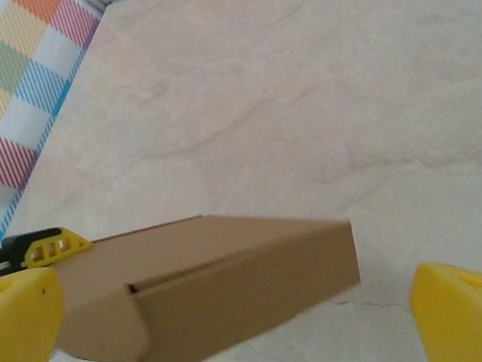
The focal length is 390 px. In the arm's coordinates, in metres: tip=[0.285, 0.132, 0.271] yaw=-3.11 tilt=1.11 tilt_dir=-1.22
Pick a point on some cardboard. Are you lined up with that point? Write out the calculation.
Cardboard: at (161, 297)
Where the gripper would land, going straight down: (431, 346)
Error right in the image ≈ -0.075 m
Error up in the image ≈ 0.013 m
Image right, in the arm's axes = (cos(yaw), sin(yaw)) = (cos(-3.11), sin(-3.11)) = (-1.000, -0.032)
Image up, in the arm's axes = (-sin(yaw), cos(yaw)) = (0.032, -1.000)
Move = error right × image right + error up × image up = -0.075 × (-1.000, -0.032) + 0.013 × (0.032, -1.000) = (0.075, -0.011) m
New position = tip + move = (0.285, 0.132) + (0.075, -0.011) = (0.360, 0.121) m
Length of the move = √(0.075² + (-0.011)²) = 0.076 m
Lined up (within 0.02 m)? 0.076 ≥ 0.02, so no
